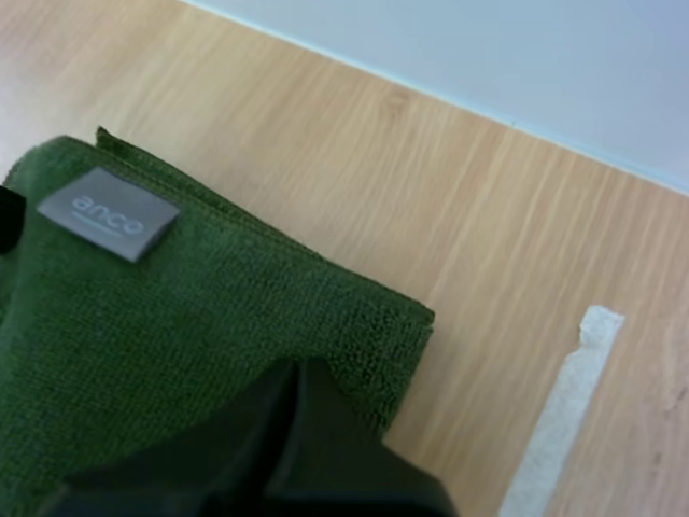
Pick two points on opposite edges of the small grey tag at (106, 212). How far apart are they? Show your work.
Real span ≈ 2.3 cm
Edge pixels: (92, 241), (123, 180)
Span in the image = sqrt((123 - 92)^2 + (241 - 180)^2) = 68 px
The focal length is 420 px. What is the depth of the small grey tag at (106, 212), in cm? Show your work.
Distance from the camera = focal length * real span / span in the image = 420 * 2.3 / 68 = 14.2 cm
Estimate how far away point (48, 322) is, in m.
0.131
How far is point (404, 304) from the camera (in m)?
0.127
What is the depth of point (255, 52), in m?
0.208
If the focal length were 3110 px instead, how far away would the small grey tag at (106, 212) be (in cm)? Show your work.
Distance from the camera = focal length * real span / span in the image = 3110 * 2.3 / 68 = 105.2 cm
